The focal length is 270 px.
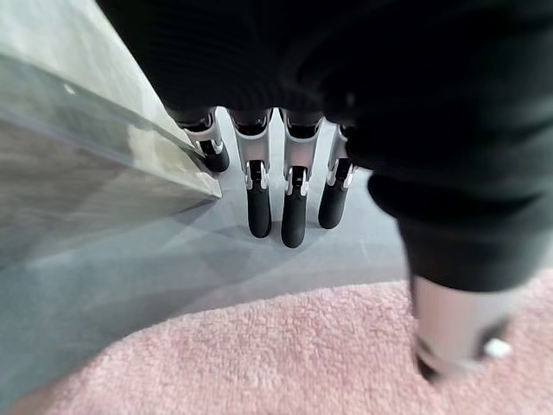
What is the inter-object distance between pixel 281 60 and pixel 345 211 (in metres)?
0.130

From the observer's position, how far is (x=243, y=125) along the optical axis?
126mm

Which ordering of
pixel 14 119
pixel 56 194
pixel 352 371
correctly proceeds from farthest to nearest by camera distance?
pixel 352 371, pixel 56 194, pixel 14 119

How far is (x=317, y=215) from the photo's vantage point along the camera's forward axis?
185 millimetres

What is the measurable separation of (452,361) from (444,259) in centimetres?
3.9

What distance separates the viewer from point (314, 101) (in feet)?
0.271

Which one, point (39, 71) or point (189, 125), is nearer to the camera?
point (39, 71)

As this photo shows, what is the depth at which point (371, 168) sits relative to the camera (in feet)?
0.234

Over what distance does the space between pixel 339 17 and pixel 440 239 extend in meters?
0.053

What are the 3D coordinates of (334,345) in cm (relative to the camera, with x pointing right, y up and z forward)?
(2.9, -6.8, 15.1)

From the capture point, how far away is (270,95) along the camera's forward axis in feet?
0.268

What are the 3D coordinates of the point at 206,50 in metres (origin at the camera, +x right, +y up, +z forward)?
(-0.019, 0.042, 0.067)

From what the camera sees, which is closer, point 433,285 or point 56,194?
point 433,285

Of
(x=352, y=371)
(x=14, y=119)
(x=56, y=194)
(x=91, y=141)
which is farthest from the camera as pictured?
(x=352, y=371)

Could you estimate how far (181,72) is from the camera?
75mm

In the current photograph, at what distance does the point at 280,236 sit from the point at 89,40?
135 mm

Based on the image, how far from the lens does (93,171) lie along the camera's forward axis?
9.5 cm

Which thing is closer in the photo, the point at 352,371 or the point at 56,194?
the point at 56,194

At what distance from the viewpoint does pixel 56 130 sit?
0.231ft

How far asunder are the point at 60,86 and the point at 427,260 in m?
0.113

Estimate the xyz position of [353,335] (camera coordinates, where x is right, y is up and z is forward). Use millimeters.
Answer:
(40, -64, 154)

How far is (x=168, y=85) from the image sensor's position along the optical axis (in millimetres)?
81

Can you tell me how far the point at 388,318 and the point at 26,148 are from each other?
0.563ft
